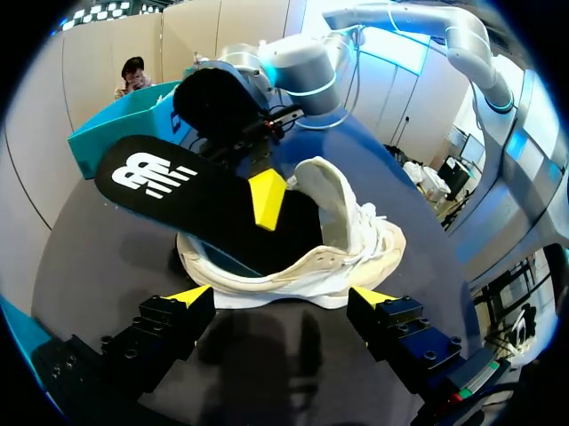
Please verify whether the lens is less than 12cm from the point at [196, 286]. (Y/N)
N.
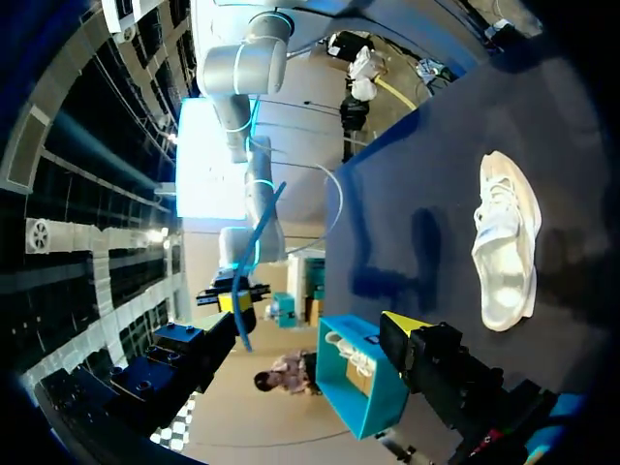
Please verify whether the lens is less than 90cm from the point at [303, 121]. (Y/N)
N.
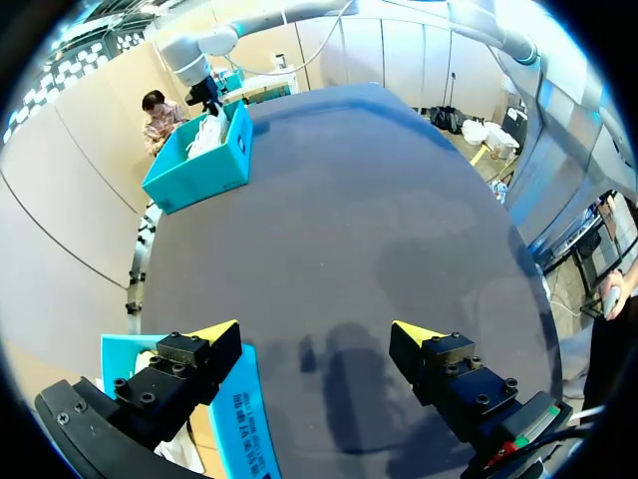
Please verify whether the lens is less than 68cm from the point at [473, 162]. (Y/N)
N.
